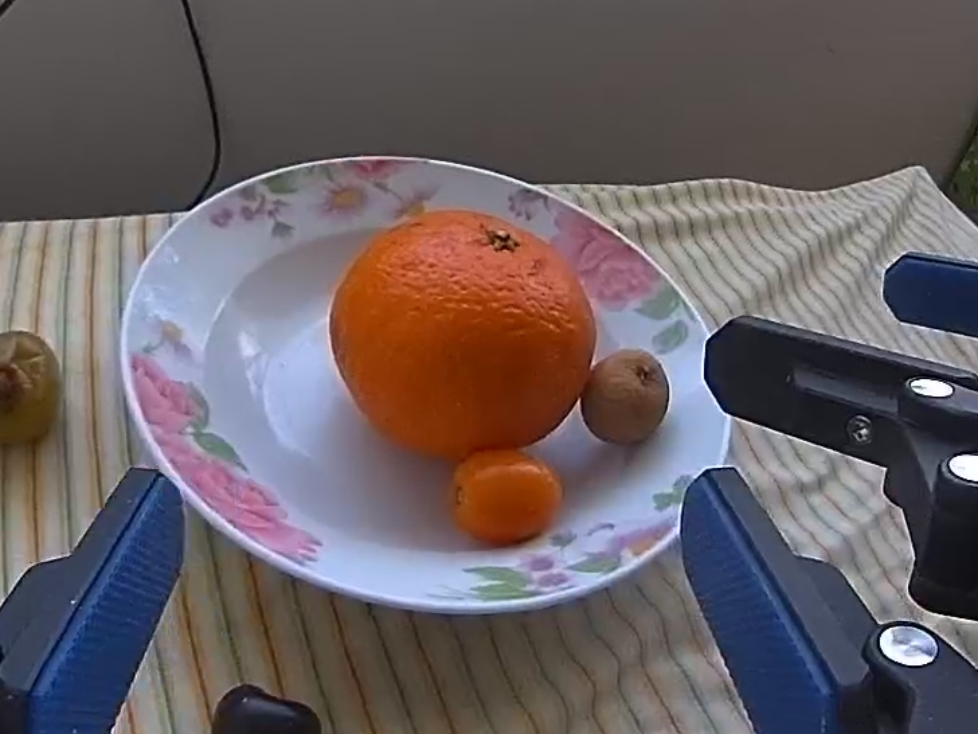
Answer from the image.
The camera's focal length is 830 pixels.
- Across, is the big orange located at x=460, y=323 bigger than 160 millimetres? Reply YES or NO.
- NO.
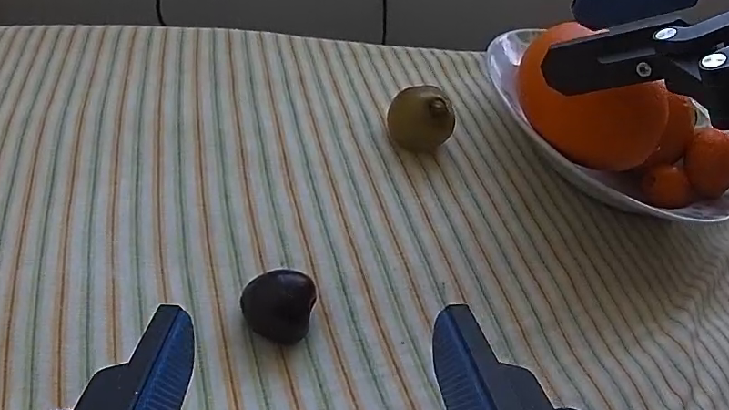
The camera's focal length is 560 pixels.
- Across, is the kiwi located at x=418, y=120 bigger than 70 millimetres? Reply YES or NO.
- NO.
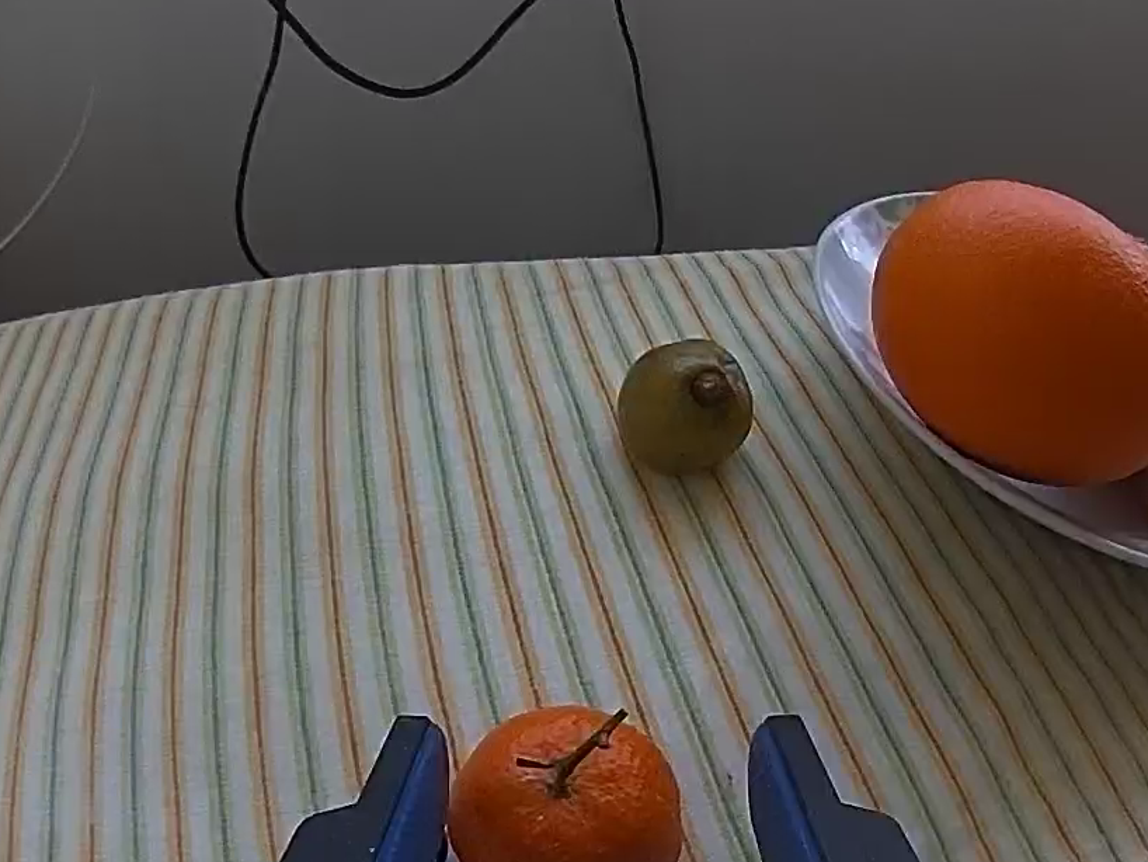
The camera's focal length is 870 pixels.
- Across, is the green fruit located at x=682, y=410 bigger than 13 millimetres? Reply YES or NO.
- YES.
